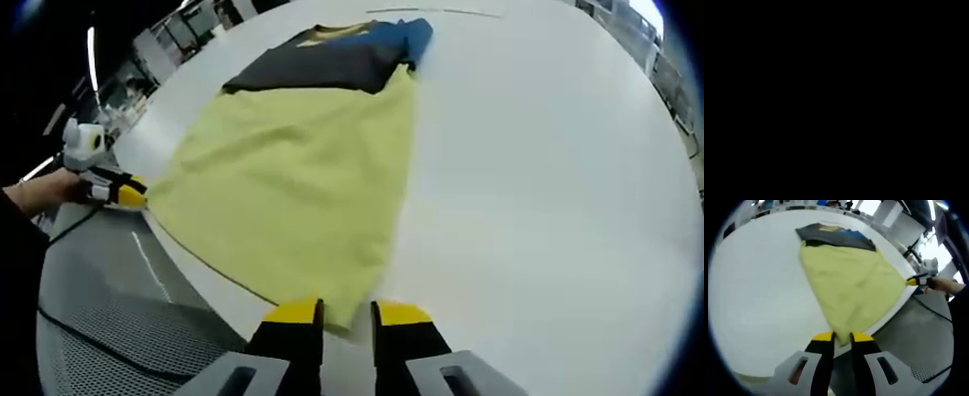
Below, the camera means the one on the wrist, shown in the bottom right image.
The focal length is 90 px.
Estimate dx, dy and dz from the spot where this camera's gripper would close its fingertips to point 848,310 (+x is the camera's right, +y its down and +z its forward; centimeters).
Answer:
(1.5, -2.6, 2.6)

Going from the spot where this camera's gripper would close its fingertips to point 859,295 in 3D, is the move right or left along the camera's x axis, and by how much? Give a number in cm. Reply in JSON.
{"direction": "right", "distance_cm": 4.0}

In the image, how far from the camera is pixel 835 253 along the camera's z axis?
0.692 feet

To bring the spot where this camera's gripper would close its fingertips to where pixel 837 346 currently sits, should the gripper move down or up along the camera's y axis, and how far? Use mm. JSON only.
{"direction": "down", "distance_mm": 26}

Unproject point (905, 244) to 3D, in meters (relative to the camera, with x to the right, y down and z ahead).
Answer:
(3.244, -2.640, 2.934)

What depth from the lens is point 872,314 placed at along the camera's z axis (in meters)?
0.167

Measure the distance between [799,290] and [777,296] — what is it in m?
0.041

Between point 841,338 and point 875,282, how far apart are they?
16.7cm

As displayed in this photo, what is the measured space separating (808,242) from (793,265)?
3.74 inches

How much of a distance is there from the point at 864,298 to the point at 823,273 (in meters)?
0.100

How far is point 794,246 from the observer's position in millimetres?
184

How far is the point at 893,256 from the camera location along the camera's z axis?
17.45 inches

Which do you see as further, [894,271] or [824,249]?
[894,271]

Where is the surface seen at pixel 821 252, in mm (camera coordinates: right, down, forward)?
(-51, -108, 193)

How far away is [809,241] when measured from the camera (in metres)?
0.198

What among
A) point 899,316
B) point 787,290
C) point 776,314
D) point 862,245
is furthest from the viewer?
point 862,245

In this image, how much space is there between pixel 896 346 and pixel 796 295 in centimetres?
23.8

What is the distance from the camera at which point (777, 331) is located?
0.093 m

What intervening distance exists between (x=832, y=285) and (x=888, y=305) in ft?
0.478

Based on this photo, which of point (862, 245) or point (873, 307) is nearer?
point (873, 307)

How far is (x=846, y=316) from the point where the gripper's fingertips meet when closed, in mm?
27

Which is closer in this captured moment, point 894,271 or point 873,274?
point 873,274

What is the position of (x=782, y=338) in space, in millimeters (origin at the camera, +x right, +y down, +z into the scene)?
(-85, 60, 92)

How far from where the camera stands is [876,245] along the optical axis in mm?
413

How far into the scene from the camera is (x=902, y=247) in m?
1.553

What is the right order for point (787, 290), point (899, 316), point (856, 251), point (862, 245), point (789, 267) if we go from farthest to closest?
point (862, 245) > point (856, 251) > point (899, 316) > point (789, 267) > point (787, 290)

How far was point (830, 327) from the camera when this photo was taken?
0.128m
